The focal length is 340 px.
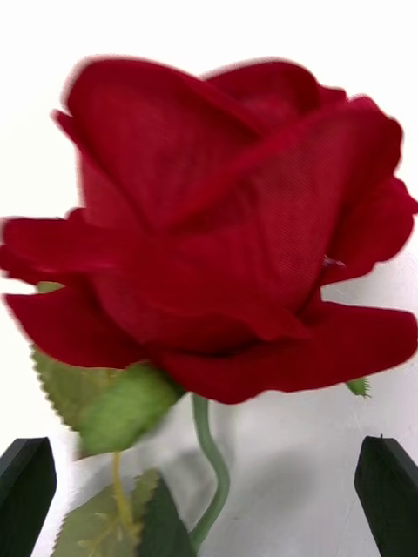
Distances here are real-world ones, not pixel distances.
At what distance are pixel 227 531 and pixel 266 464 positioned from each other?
30mm

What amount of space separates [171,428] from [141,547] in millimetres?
57

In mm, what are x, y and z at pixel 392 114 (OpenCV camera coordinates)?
(67, -59, 121)

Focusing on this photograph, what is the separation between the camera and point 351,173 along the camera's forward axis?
0.06 metres

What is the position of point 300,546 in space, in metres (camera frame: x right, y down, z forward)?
(0.035, 0.103, 0.129)

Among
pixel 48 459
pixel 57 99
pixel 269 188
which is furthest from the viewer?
pixel 57 99

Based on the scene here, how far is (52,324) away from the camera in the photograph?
0.235 ft

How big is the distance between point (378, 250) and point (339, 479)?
10.1 centimetres

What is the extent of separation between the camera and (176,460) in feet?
0.41

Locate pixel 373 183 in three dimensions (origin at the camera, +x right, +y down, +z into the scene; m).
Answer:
(0.034, -0.019, 0.069)

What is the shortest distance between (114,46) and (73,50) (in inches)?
0.57

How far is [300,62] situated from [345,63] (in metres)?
0.02

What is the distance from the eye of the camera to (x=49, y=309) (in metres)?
0.07

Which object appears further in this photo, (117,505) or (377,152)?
(117,505)

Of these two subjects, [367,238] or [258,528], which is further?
[258,528]

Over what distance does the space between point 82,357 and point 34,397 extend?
0.07m

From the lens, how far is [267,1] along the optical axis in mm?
118

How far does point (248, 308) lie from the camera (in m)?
0.06

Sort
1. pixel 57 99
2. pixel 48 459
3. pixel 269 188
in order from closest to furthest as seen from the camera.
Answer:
pixel 269 188 → pixel 48 459 → pixel 57 99

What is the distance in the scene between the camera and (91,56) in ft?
0.39

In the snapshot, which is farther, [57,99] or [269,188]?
[57,99]

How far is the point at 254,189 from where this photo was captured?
5.3cm

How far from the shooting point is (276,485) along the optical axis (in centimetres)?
12.8
